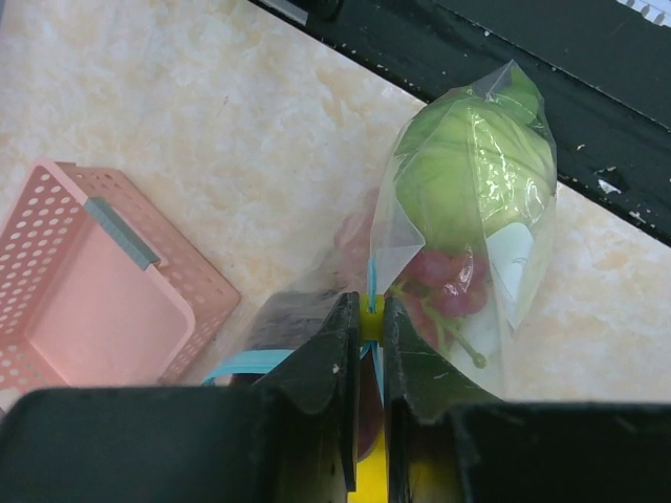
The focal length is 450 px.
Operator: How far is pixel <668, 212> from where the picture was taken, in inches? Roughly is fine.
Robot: 12 in
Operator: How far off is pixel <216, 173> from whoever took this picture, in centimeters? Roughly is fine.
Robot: 44 cm
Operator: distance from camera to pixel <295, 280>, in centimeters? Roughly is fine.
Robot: 43 cm
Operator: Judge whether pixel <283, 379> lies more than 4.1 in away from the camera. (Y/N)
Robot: N
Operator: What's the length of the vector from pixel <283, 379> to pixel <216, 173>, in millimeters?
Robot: 387 mm
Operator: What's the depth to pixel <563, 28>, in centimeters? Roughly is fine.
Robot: 31 cm
